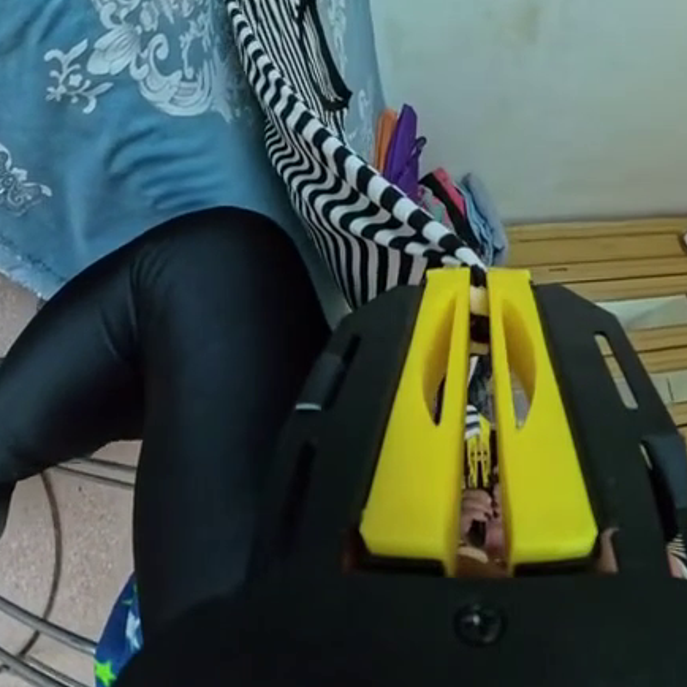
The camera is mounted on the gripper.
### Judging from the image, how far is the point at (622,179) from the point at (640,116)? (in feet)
1.8 ft

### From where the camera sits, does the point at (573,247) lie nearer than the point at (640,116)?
no

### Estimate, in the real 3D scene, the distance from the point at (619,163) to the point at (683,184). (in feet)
1.8 ft

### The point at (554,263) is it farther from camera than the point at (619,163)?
yes

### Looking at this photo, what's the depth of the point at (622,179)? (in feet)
7.0 ft

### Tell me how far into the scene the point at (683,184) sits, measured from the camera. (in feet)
6.8 ft

